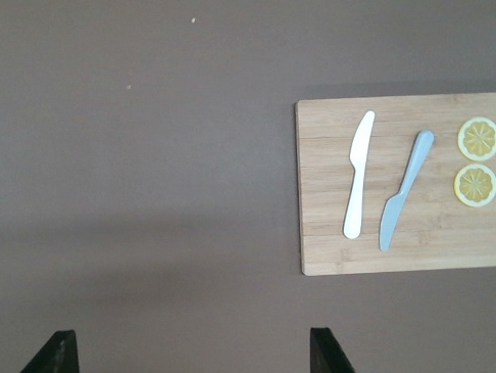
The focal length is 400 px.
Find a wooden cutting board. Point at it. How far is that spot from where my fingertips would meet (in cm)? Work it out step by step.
Where the fingertips would meet: pixel (193, 335), depth ≈ 16.4 cm
Wooden cutting board: pixel (440, 233), depth ≈ 53.7 cm
Forward = object depth - fingertip depth = 53.7 - 16.4 = 37.3 cm
Right of the fingertips ≈ 31.3 cm
Down from the fingertips ≈ -0.3 cm
Straight-line distance = √(forward² + right² + down²) = √(37.3² + 31.3² + (-0.3)²) = 48.7 cm
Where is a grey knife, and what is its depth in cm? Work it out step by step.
Pixel: (425, 139)
Edges: (379, 243), (427, 130)
Size in pixels = √((427 - 379)² + (243 - 130)²) = 123 px
Real size ≈ 16.4 cm
Depth = focal length × real size / size in pixels = 400 × 16.4 / 123 = 53.3 cm
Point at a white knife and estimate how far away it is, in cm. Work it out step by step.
Pixel: (363, 133)
Edges: (349, 238), (364, 115)
Size in pixels = √((364 - 349)² + (238 - 115)²) = 124 px
Real size ≈ 16.6 cm
Depth = focal length × real size / size in pixels = 400 × 16.6 / 124 = 53.5 cm
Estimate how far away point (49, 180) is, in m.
0.543
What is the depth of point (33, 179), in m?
0.543
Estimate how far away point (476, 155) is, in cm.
53.2
